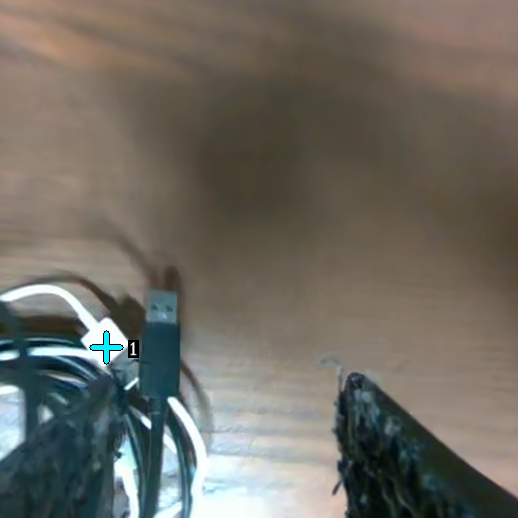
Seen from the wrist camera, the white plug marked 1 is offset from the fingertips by 4 centimeters left.
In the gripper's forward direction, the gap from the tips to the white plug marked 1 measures 8 centimeters.
